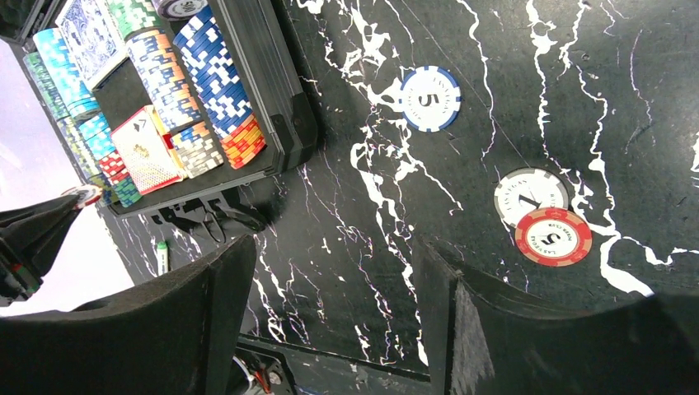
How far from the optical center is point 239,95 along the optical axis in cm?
23.4

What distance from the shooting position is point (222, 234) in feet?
1.208

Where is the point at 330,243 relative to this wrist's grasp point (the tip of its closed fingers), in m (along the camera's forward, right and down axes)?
(0.172, -0.010, 0.021)

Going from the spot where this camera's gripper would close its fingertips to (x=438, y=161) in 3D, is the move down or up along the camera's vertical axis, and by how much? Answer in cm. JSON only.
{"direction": "up", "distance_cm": 4.3}

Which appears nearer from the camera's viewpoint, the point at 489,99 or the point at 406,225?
the point at 489,99

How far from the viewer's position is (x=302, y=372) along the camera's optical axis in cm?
44.0

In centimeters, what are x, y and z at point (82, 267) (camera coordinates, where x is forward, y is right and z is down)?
(61.9, -46.8, 11.6)

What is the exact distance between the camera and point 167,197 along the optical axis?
342 mm

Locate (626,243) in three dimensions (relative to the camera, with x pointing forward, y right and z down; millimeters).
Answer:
(193, 150, 23)

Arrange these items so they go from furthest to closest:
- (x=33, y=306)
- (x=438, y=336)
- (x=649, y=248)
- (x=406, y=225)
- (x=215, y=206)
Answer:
(x=33, y=306)
(x=215, y=206)
(x=406, y=225)
(x=649, y=248)
(x=438, y=336)

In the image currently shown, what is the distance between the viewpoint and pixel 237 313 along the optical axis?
12.6cm

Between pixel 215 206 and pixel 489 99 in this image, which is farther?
pixel 215 206

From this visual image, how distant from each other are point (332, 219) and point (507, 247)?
0.461ft

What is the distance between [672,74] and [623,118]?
0.080ft

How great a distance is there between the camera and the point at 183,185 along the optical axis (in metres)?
0.318

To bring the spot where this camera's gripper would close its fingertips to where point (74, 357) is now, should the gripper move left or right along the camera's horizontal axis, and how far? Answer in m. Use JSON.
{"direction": "left", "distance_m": 0.033}

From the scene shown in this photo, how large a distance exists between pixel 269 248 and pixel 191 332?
0.288m

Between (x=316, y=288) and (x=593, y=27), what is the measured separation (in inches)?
11.61

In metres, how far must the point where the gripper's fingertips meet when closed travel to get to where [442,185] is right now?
0.118

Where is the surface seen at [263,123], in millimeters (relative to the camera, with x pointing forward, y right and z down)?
(236, -57, -51)

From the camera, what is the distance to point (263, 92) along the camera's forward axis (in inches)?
9.06

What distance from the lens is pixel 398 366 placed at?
0.335m

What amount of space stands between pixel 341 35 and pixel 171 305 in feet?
0.689

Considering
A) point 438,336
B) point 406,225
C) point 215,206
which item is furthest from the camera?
point 215,206

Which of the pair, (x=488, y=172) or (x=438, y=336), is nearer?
(x=438, y=336)

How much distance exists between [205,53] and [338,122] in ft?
0.325

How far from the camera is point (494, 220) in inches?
9.02
